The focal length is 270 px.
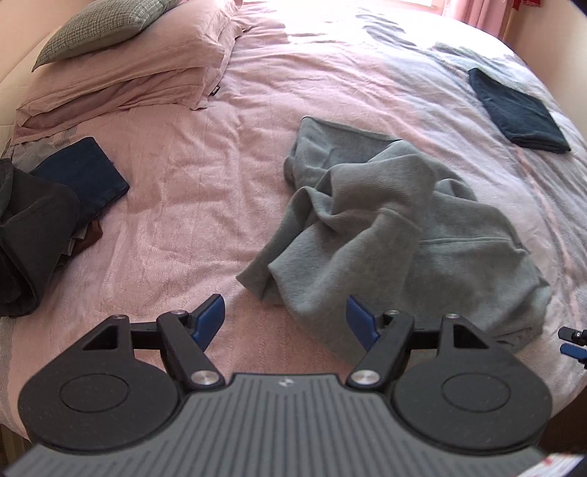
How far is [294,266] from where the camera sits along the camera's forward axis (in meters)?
0.270

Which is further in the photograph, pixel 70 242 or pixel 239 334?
pixel 70 242

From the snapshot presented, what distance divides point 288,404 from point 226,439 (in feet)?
0.056

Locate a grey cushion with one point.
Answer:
(98, 29)

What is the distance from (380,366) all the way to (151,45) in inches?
26.88

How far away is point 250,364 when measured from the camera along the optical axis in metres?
0.304

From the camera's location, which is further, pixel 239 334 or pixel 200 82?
pixel 200 82

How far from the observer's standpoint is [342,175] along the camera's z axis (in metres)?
0.283

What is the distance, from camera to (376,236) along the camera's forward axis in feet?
0.748

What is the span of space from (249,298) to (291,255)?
0.352ft

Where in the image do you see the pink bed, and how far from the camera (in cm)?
[206,191], 43.9 cm

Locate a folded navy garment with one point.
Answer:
(517,109)

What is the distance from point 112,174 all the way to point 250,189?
28.8 centimetres

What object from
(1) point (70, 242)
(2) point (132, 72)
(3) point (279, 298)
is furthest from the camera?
(2) point (132, 72)

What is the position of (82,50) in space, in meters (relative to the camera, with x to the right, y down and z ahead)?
(-0.502, -0.466, 0.423)

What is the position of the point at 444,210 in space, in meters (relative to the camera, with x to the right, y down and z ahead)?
(0.183, -0.030, 0.275)

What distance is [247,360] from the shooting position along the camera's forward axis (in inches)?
12.11

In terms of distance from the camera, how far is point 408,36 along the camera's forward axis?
0.672 metres

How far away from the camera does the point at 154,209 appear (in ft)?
1.409

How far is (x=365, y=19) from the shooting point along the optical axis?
707mm
